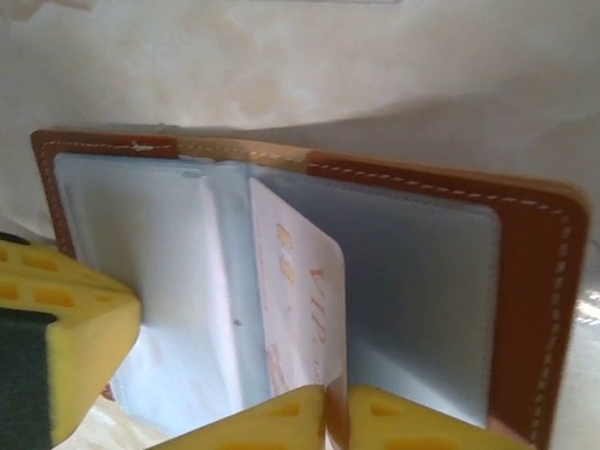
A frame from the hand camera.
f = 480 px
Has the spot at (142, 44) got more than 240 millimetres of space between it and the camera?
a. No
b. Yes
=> a.
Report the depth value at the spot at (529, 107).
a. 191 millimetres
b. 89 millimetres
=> b.
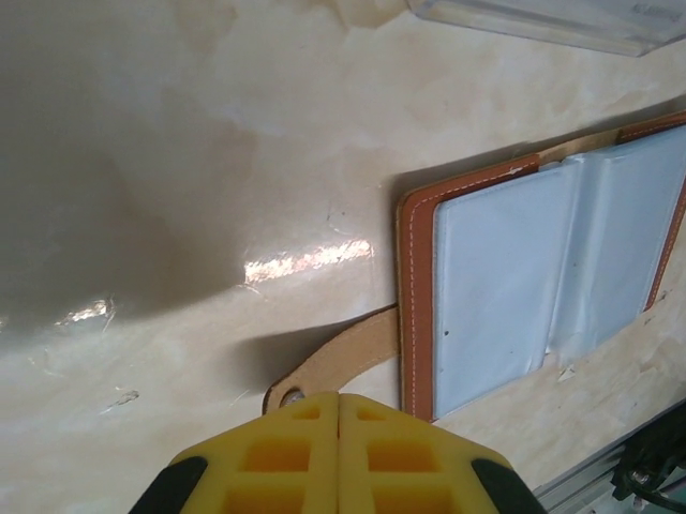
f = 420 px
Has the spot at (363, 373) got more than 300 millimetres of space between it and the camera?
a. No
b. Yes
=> a.
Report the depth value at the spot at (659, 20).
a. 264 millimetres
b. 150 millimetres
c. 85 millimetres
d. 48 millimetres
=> b.
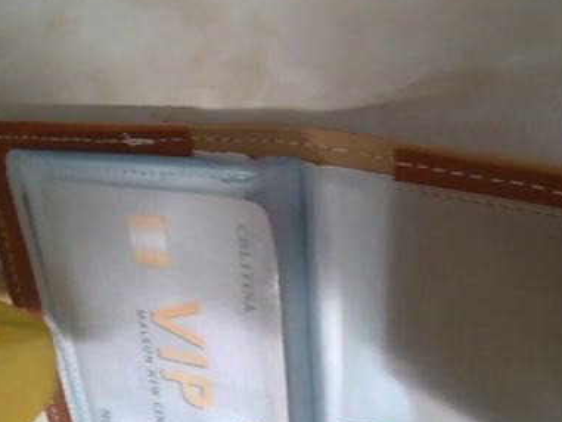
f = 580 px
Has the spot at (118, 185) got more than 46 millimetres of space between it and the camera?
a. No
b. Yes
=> b.
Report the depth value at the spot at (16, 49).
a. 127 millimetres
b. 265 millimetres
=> a.
